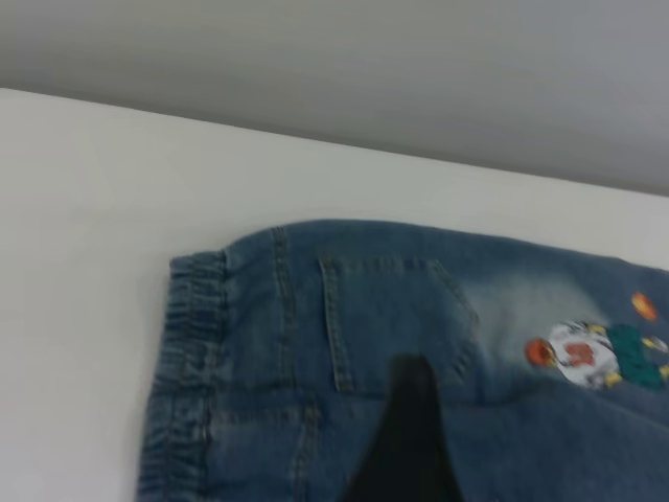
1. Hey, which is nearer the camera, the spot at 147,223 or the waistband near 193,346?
waistband near 193,346
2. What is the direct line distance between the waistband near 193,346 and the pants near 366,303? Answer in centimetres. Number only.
14.8
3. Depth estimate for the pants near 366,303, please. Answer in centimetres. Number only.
53.2
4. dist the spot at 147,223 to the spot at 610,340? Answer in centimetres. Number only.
41.7
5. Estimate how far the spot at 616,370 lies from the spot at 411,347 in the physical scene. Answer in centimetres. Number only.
18.8
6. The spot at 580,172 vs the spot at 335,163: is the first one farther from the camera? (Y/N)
Y
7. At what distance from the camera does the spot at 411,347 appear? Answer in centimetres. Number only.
52.3
